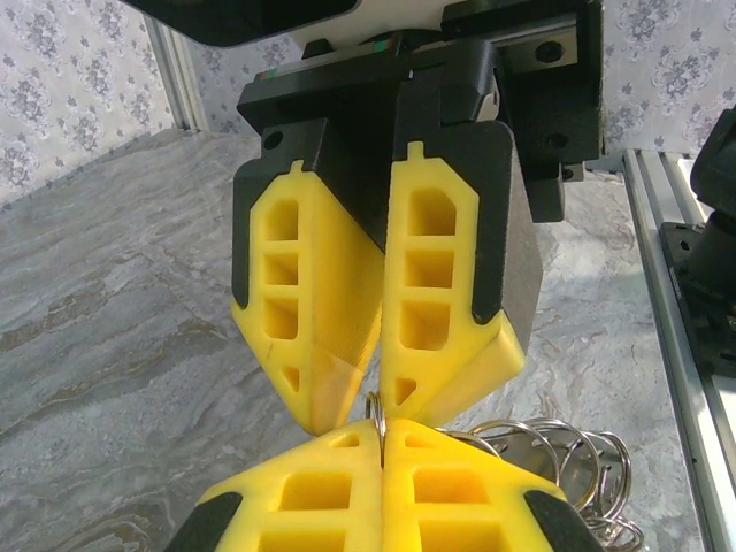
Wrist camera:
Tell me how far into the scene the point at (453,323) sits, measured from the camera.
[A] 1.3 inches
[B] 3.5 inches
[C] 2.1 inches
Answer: [B]
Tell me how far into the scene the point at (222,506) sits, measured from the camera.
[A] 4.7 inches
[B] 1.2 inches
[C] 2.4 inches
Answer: [C]
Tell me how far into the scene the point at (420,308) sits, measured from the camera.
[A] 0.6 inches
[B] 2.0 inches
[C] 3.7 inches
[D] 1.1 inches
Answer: [C]
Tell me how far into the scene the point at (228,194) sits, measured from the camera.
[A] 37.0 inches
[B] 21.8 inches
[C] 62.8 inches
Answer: [B]
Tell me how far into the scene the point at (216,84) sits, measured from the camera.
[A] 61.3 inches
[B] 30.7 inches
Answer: [B]
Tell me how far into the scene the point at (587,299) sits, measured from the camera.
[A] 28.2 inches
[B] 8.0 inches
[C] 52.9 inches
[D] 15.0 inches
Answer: [D]
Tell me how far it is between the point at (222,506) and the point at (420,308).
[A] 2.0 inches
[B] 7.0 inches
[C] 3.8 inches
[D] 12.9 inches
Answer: [A]
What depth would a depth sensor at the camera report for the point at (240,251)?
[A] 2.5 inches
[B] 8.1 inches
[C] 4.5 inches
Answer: [C]
